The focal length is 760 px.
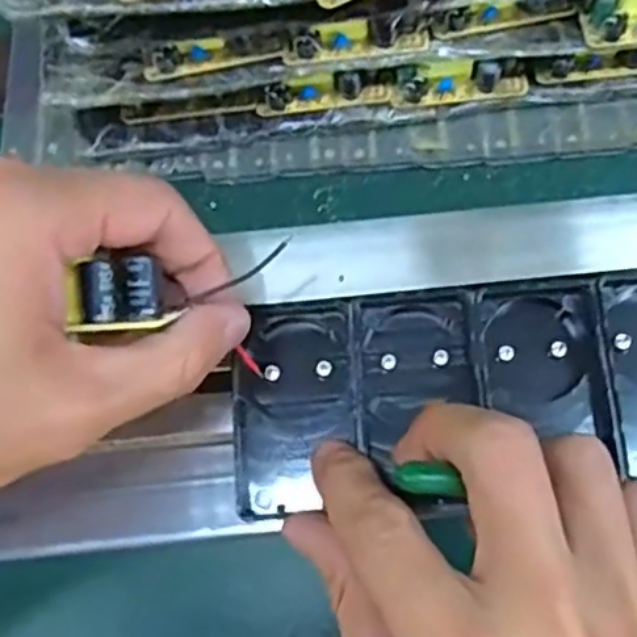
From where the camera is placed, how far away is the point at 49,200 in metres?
0.193

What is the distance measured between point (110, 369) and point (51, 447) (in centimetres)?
2.4

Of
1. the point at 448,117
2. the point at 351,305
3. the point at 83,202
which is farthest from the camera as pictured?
the point at 448,117

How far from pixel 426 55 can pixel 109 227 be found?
7.03 inches

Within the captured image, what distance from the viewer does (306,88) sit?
0.348 meters

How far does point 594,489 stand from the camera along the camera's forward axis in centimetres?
20.9

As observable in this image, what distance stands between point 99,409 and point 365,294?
10.6 centimetres

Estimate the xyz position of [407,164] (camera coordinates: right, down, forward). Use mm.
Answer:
(42, -73, 355)

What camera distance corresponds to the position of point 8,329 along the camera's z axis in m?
0.192

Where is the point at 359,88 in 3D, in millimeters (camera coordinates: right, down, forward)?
(18, -105, 340)

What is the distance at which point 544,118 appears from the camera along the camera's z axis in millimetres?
351

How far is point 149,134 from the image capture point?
1.187 ft

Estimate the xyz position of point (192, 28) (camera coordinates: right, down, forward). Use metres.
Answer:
(-0.051, -0.117, 0.303)

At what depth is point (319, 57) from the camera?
1.065 ft

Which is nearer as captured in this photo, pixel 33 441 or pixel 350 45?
pixel 33 441

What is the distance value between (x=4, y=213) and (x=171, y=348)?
6.1 centimetres

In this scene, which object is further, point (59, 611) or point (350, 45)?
point (59, 611)

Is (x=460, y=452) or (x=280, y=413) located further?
(x=280, y=413)

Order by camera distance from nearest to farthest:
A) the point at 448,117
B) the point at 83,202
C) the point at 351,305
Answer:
the point at 83,202 → the point at 351,305 → the point at 448,117

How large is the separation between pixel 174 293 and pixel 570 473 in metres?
0.132

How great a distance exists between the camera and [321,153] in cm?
35.9

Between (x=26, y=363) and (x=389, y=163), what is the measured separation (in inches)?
8.20

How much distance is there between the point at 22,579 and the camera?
1.166 feet
